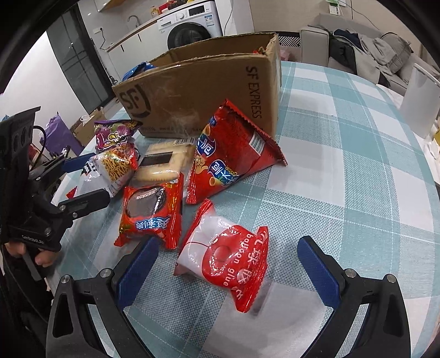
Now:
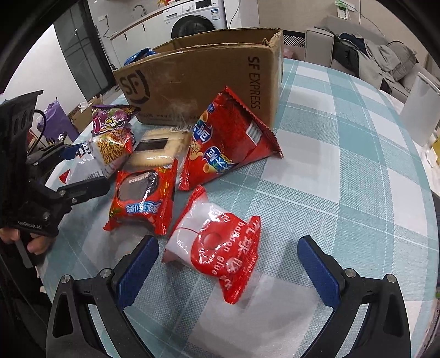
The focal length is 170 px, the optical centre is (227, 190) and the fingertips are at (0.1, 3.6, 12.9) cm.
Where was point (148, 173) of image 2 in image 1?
[155, 189]
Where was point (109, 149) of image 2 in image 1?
[115, 166]
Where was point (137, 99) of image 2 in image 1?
[138, 113]
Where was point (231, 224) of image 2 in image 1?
[240, 236]
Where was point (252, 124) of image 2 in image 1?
[254, 135]
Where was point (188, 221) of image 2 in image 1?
[197, 235]
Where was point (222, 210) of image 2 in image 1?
[230, 223]
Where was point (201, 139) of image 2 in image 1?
[205, 152]
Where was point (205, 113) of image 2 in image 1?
[208, 127]
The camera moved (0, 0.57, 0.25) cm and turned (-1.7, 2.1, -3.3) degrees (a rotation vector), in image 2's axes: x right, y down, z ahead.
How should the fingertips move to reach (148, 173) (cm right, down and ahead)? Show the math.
Match in image 1: (155, 189)
Lens distortion: small
Without the rotation = (155, 189) rotated by (1.7, -2.1, 3.3) degrees = (148, 179)
Shift in y = 179 - 173 = 6 px, too small to triangulate
Estimated depth ~ 13.2 cm
Right of the camera ~ -6.8 cm
Down from the camera ~ -1.5 cm
From the fingertips = (right, down, depth) - fingertips = (-6.8, -1.5, 13.2) - (0.1, 3.6, 12.9) = (-6.9, -5.1, 0.3) cm
Between the fingers? no
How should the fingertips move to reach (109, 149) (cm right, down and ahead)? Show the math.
Match in image 1: (115, 166)
Lens distortion: too large to triangulate
Estimated depth ~ 13.6 cm
Right of the camera ~ -11.9 cm
Down from the camera ~ -4.2 cm
From the fingertips = (right, down, depth) - fingertips = (-11.9, -4.2, 13.6) - (0.1, 3.6, 12.9) = (-12.0, -7.8, 0.7) cm
Between the fingers? no
